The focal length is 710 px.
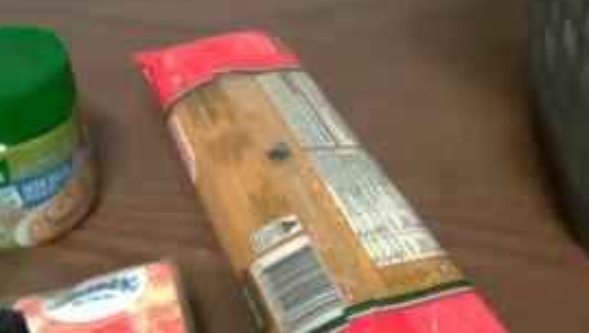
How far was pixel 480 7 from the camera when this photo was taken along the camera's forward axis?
0.538m

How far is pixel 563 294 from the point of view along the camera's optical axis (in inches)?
12.37

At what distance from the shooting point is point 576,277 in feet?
1.057

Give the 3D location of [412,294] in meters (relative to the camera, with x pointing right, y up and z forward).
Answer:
(0.046, -0.049, 0.278)

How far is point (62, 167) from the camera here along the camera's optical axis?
33.1 centimetres

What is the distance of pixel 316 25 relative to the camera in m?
0.516

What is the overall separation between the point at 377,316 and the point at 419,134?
6.49 inches

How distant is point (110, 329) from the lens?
24.0cm

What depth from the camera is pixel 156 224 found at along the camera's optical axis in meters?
0.356

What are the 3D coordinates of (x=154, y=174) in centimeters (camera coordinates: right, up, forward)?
(-7.2, -0.3, 38.6)

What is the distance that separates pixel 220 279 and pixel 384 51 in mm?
226

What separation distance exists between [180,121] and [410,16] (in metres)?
0.222

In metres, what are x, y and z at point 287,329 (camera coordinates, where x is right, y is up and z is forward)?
(-0.001, -0.060, 0.273)

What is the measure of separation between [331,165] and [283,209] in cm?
3.7

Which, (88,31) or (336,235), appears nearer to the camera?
(336,235)

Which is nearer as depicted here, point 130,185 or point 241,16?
point 130,185

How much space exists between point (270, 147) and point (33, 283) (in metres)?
0.119

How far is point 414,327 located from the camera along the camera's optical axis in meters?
0.265

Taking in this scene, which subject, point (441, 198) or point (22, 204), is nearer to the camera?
point (22, 204)

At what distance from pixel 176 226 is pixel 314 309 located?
10.6cm

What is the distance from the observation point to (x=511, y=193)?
36.8 cm

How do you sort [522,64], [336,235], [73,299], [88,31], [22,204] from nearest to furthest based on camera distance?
[73,299] < [336,235] < [22,204] < [522,64] < [88,31]

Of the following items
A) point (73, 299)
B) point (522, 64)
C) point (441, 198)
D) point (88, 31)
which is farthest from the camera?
point (88, 31)
